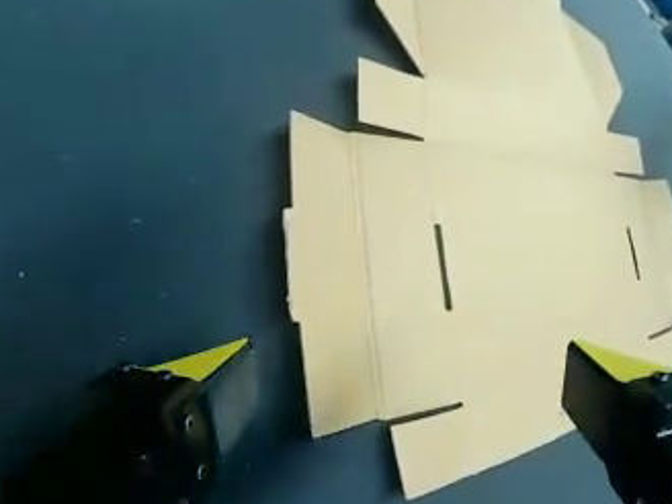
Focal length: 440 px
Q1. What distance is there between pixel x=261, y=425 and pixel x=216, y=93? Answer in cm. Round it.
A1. 15

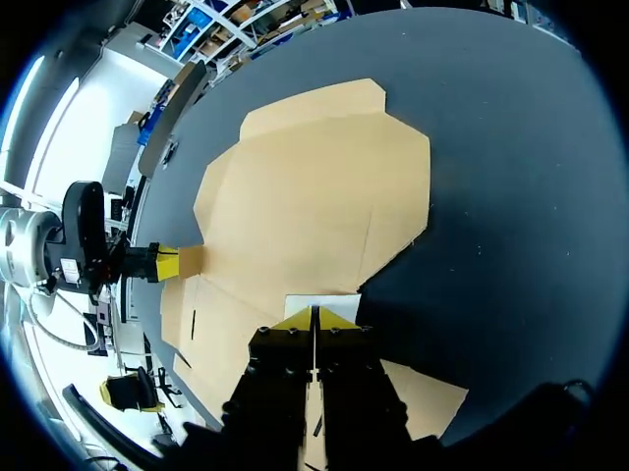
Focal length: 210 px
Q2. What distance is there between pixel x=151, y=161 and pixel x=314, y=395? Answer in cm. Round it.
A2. 187

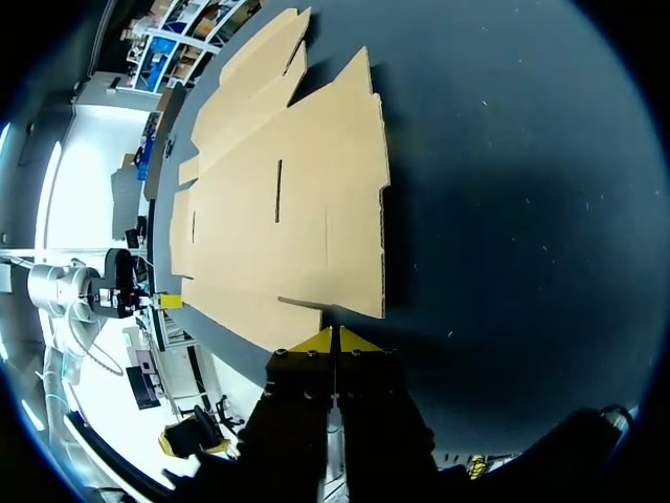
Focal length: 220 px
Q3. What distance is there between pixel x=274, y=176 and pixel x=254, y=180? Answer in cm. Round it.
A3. 3

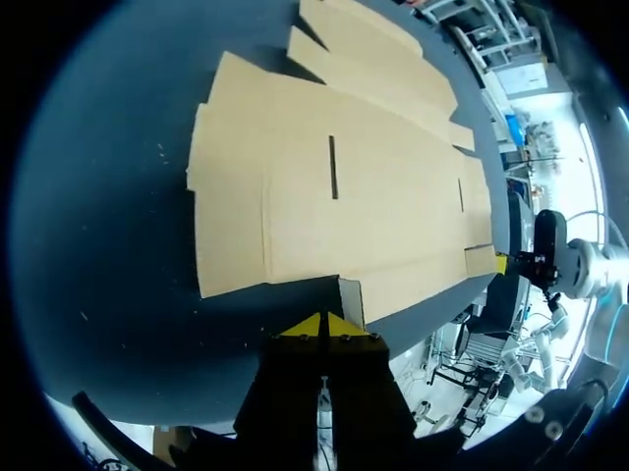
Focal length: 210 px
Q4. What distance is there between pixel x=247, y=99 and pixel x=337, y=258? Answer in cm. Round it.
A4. 11

